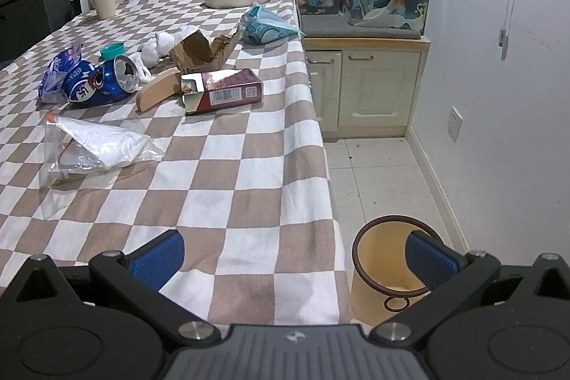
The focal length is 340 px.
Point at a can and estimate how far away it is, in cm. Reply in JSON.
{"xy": [89, 84], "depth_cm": 36.2}
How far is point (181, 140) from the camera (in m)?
0.323
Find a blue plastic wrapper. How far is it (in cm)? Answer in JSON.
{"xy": [262, 27], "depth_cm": 49.3}
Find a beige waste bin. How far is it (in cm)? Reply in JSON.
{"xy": [381, 243], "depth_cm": 90.9}
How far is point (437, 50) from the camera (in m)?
1.186
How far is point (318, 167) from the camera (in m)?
0.273
